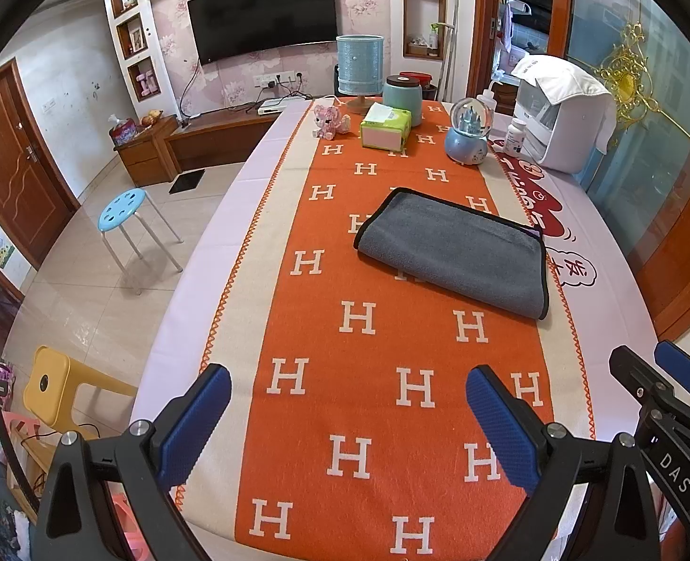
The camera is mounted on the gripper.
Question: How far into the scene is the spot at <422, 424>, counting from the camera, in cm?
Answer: Maybe 28.8 cm.

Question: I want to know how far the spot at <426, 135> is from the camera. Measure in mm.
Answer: The spot at <426, 135> sits about 686 mm away.

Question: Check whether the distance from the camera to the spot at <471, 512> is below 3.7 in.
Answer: no

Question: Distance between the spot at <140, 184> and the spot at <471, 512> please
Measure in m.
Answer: ~2.981 m

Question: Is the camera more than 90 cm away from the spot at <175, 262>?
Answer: yes

